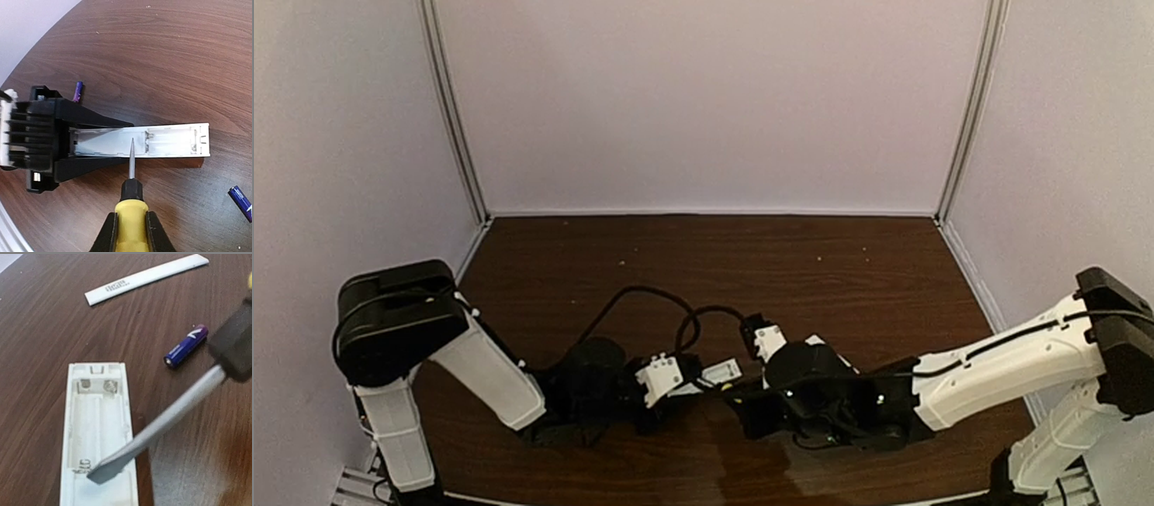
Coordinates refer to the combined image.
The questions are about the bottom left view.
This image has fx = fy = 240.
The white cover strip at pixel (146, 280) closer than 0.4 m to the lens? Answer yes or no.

Yes

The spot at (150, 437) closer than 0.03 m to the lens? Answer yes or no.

No

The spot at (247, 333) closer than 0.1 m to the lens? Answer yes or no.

Yes

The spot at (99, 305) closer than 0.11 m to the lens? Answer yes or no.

No

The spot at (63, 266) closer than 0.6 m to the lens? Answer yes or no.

Yes

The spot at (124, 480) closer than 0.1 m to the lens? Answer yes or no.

Yes

